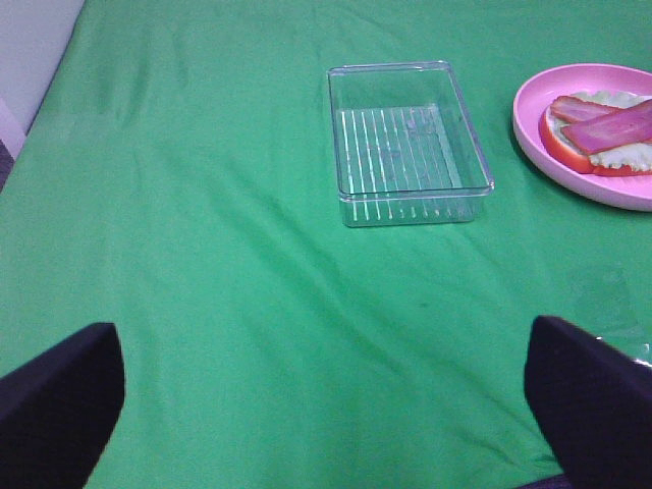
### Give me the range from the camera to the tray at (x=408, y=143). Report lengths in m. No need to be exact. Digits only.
0.53

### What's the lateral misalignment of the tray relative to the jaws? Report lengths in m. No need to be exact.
right: 0.10

